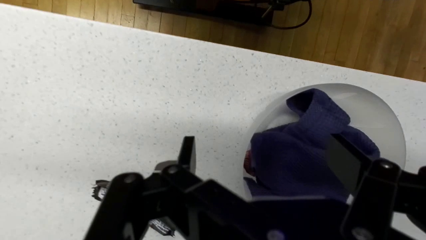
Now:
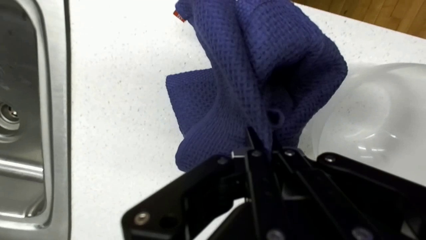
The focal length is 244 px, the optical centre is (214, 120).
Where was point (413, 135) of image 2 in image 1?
hidden
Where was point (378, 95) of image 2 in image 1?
hidden
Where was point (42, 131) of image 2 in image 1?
out of view
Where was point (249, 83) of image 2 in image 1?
moved
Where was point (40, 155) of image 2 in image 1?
out of view
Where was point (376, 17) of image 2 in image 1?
[322, 61]
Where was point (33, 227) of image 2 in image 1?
out of view
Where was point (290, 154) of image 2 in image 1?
on the gripper
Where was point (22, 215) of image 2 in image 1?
out of view
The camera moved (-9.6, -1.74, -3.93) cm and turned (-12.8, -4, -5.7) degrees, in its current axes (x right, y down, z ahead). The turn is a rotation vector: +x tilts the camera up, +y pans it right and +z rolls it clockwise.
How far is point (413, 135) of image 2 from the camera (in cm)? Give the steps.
In image 1: hidden, so can't triangulate
Depth by eye ≈ 37.2 cm
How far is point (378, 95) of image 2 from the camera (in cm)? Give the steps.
In image 1: hidden, so can't triangulate
Depth by eye ≈ 37.0 cm
